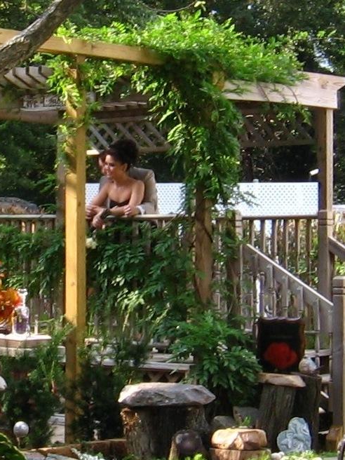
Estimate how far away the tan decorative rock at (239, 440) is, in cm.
1431.9
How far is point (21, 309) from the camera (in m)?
19.280
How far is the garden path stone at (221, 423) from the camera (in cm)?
1617.1
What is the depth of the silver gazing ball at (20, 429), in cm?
1473.0
